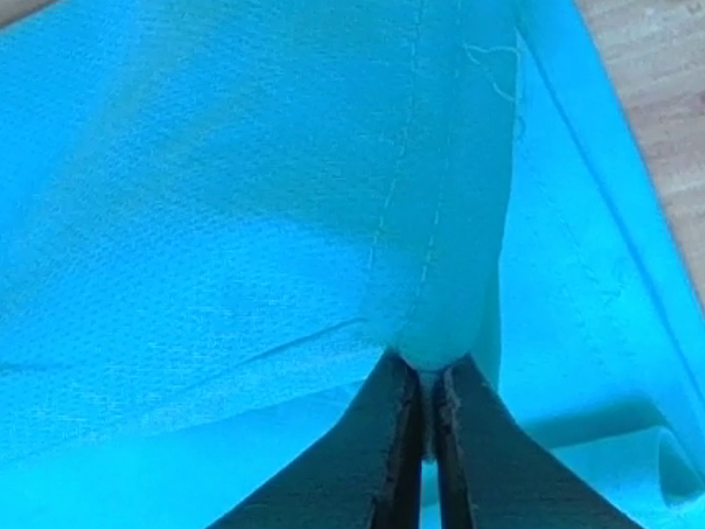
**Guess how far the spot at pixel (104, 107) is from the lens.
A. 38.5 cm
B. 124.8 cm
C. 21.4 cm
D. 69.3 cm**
C.

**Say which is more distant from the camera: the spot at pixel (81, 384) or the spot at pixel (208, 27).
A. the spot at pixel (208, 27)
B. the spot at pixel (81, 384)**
B.

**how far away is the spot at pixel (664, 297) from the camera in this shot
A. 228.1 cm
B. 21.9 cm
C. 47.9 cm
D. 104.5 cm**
B.

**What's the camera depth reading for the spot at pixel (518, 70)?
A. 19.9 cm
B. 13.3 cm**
A.

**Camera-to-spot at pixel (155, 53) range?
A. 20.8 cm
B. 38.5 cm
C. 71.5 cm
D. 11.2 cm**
A.

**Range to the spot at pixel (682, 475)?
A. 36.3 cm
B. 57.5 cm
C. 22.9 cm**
C.

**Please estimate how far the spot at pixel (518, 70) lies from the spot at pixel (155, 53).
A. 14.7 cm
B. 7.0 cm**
B.

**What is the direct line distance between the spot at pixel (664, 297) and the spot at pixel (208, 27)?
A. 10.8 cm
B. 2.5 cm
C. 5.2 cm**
A.

